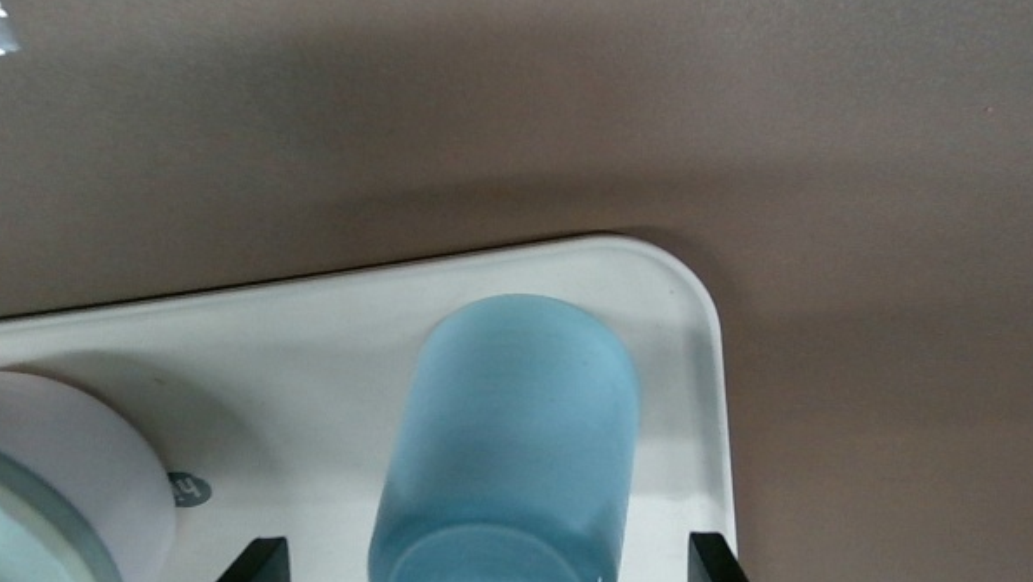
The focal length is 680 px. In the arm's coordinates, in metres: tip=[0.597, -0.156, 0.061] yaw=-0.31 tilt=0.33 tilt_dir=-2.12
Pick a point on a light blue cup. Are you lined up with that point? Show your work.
Light blue cup: at (497, 541)
Spot straight below the gripper: (492, 547)
Error right in the picture ≈ 0.004 m
Error up in the picture ≈ 0.022 m
Picture right, in the arm's axes = (cos(yaw), sin(yaw)) = (cos(-0.31), sin(-0.31)) = (0.952, -0.305)
Picture up, in the arm's axes = (-sin(yaw), cos(yaw)) = (0.305, 0.952)
Move = error right * picture right + error up * picture up = 0.004 * (0.952, -0.305) + 0.022 * (0.305, 0.952) = (0.011, 0.020) m
Goal = tip + move = (0.597, -0.156) + (0.011, 0.020) = (0.608, -0.136) m
Length of the move = sqrt(0.011^2 + 0.020^2) = 0.023 m
Lined up (within 0.02 m)? 0.023 >= 0.02, so no
